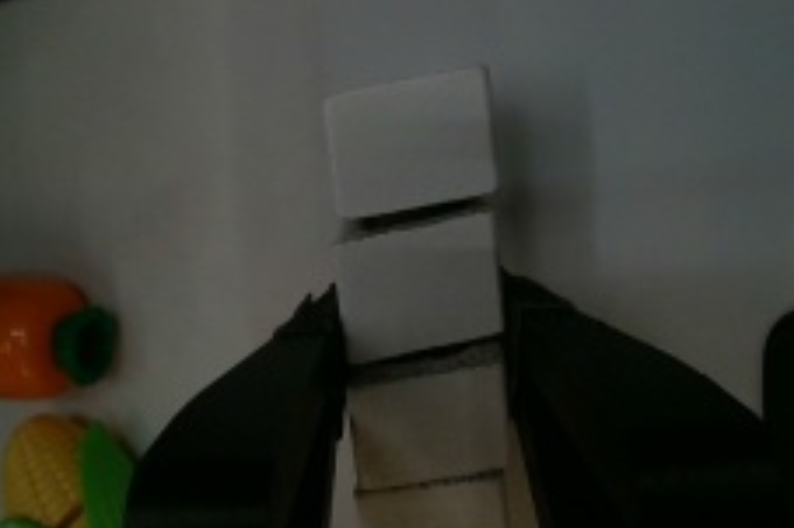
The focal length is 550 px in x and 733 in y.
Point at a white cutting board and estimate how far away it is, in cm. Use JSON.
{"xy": [683, 106], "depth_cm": 13.5}
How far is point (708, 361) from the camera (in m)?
0.139
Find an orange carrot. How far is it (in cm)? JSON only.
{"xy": [15, 337], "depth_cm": 18.1}
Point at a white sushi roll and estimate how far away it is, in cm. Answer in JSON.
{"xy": [410, 176], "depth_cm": 10.8}
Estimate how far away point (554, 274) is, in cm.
15.0
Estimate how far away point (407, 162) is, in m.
0.107
